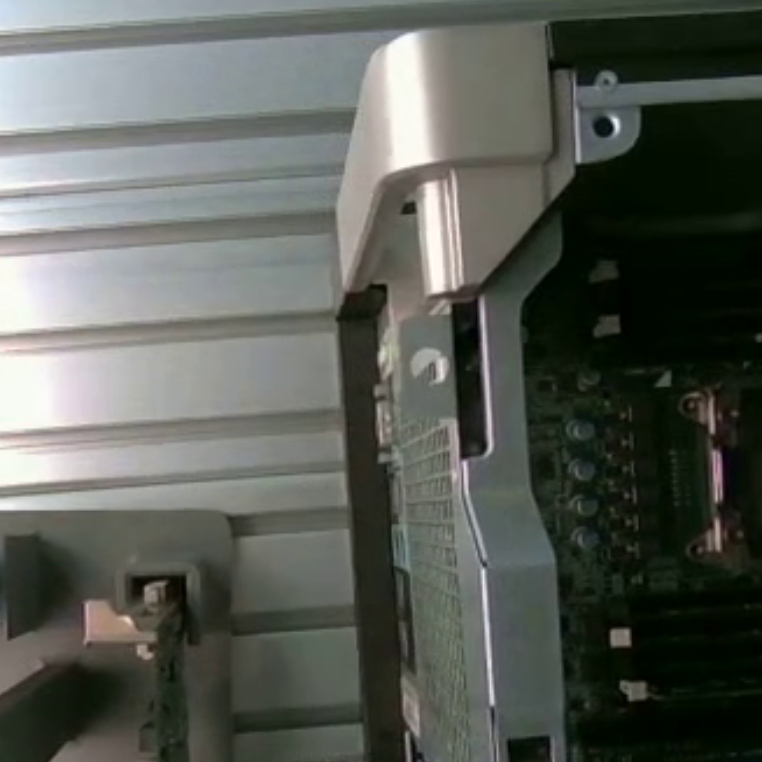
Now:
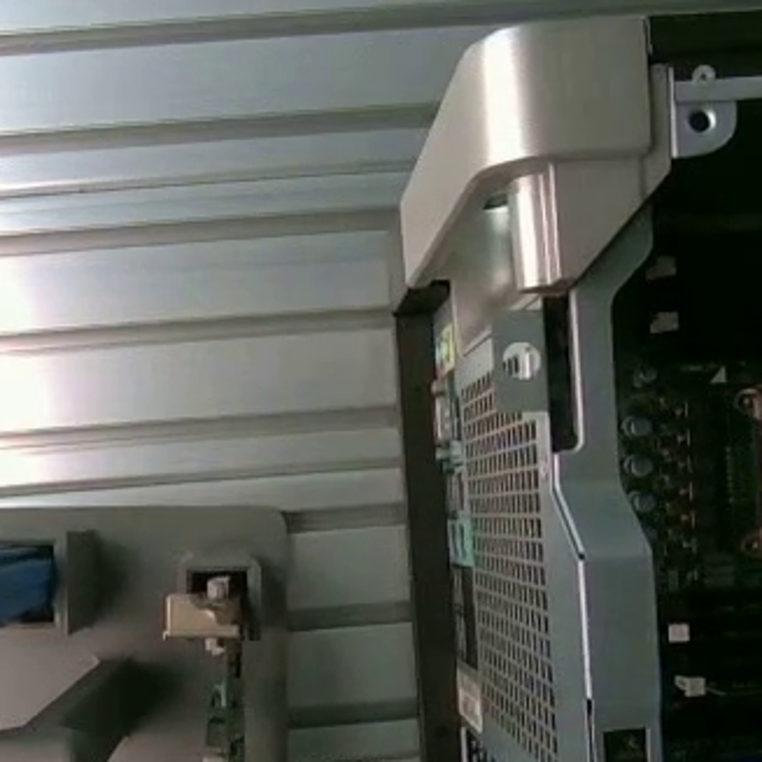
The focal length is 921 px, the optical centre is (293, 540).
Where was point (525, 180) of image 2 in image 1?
[431, 186]
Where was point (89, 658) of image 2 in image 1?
[33, 662]
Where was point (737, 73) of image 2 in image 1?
[640, 78]
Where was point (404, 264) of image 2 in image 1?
[341, 268]
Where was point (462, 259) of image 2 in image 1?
[395, 263]
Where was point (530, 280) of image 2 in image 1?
[436, 286]
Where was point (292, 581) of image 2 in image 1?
[237, 585]
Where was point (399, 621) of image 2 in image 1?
[345, 625]
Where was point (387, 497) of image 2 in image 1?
[334, 501]
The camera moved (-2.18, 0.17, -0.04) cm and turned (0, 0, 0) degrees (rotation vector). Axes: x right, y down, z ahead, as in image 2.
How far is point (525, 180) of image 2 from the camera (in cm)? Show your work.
Match in image 1: (431, 186)
Lens distortion: small
Without the rotation = (431, 186) rotated by (0, 0, 0) degrees = (431, 186)
Parallax in x = 431 - 525 = -94 px
Pixels from centre = 431 - 293 = 138 px
Depth = (focal length × move right - pixels from centre × move ahead) / parallax = (921 × (-2.18) - 138 × (-0.04)) / (-94) = (-2007.78 - (-5.52)) / (-94) = -2002.26 / (-94) = 21.3 cm
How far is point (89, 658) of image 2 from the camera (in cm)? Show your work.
Match in image 1: (33, 662)
Lens distortion: small
Without the rotation = (33, 662) rotated by (0, 0, 0) degrees = (33, 662)
Parallax in x = 33 - 89 = -56 px
Pixels from centre = 33 - 293 = -260 px
Depth = (focal length × move right - pixels from centre × move ahead) / parallax = (921 × (-2.18) - (-260) × (-0.04)) / (-56) = (-2007.78 - 10.4) / (-56) = -2018.18 / (-56) = 36.0 cm
